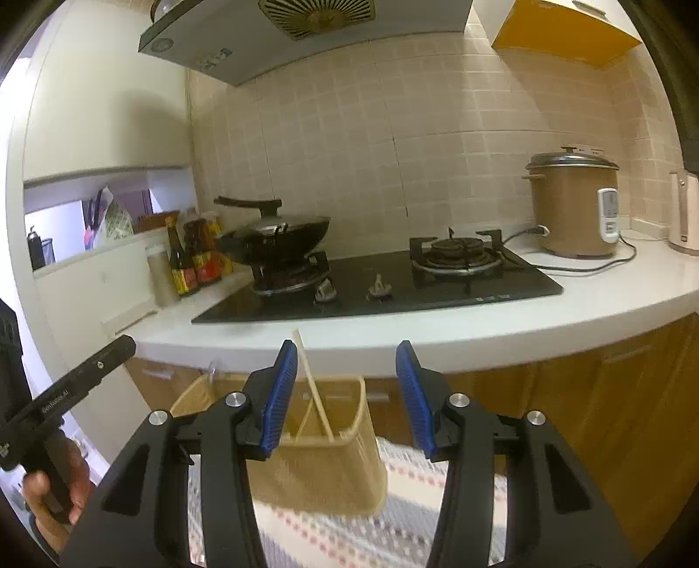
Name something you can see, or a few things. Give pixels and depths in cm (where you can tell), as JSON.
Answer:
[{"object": "patterned cloth", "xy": [415, 524]}, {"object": "lidded wok", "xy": [275, 232], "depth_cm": 52.2}, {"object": "black gas hob", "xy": [380, 289], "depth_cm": 45.4}, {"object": "pale chopstick", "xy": [313, 387], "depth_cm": 21.6}, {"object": "white counter", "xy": [437, 332], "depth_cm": 32.8}, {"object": "brown rice cooker", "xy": [572, 206], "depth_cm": 42.7}]

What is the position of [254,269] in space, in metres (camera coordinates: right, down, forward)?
(-0.260, -0.041, 0.721)

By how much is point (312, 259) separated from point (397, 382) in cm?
44.3

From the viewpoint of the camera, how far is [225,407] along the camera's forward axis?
0.238ft

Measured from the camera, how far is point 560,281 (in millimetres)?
372

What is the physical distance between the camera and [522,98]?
60.0 cm

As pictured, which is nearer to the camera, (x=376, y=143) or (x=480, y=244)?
(x=480, y=244)

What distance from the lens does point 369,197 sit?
0.853 m

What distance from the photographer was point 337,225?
2.980ft

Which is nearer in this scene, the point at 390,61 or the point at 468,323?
the point at 468,323

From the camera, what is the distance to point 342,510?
0.660 ft

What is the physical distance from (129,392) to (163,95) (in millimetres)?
1117

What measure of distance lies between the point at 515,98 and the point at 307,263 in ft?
2.896

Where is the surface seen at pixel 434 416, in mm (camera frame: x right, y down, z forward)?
(26, 40, 72)

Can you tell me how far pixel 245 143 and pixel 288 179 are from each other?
0.245 m

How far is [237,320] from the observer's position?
0.492 metres

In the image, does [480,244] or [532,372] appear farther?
[480,244]

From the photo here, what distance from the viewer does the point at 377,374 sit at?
1.130 feet
